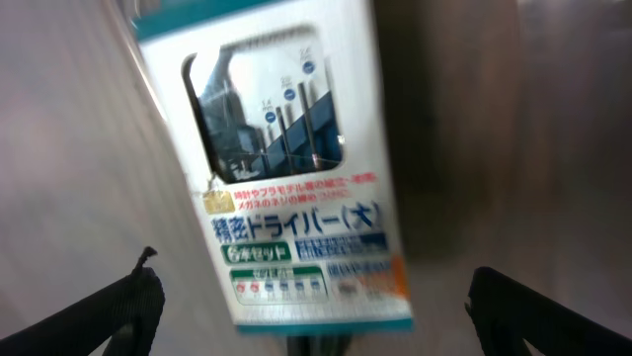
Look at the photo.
**Question:** How far do I shift left or right to line up with the screwdriver set box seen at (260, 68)? Measure in mm. Roughly is fine.
**Answer:** Left: 17 mm

**Question:** What's the approach distance from the fingertips to the screwdriver set box?
[1] 33 mm [2] 21 mm
**Answer:** [1]

**Question:** Does the hand have to go higher or lower in its camera image to point at the screwdriver set box?
[1] down [2] up
**Answer:** [2]

